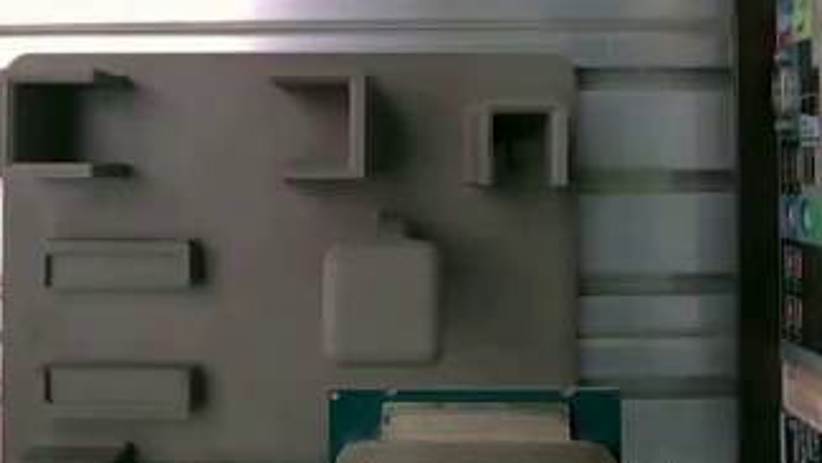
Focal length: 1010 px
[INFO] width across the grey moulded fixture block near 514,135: 34 mm
